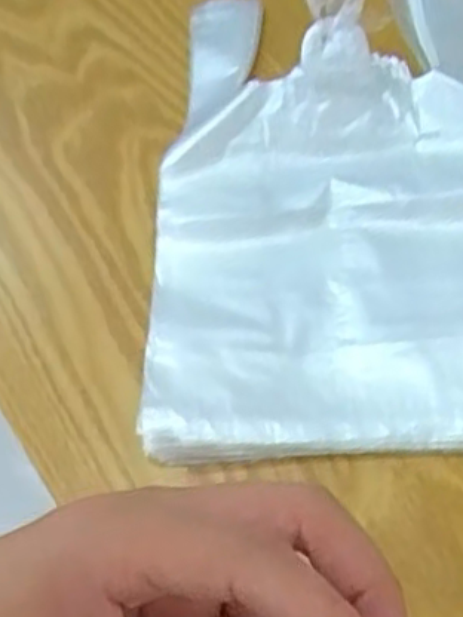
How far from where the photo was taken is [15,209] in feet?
1.372

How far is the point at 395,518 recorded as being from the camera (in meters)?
0.314

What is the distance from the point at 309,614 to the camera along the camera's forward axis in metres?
0.194

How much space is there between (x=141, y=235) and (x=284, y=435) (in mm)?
128

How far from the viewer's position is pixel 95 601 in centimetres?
21.3

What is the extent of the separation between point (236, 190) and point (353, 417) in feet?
0.407

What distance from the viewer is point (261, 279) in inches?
14.77

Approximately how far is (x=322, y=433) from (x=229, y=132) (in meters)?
0.154

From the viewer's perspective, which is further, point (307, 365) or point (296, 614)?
point (307, 365)

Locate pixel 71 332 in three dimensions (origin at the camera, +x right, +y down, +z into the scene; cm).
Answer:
(-6.6, 1.1, 37.5)

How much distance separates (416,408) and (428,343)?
3.0 centimetres

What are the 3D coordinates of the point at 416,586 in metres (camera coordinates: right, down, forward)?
(0.065, 0.098, 0.297)

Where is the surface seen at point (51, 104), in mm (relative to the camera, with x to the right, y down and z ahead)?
(-87, -97, 456)

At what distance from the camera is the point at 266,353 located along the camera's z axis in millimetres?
350

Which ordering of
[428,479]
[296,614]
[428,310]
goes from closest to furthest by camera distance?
[296,614], [428,479], [428,310]

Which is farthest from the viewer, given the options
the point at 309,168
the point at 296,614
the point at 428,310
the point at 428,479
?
the point at 309,168

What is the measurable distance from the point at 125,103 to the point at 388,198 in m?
0.145

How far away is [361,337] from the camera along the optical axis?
13.73 inches

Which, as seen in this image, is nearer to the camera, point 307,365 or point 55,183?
point 307,365

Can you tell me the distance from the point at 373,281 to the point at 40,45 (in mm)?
228

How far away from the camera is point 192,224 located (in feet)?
1.285

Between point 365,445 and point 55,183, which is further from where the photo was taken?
point 55,183

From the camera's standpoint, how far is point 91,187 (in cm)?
42.4
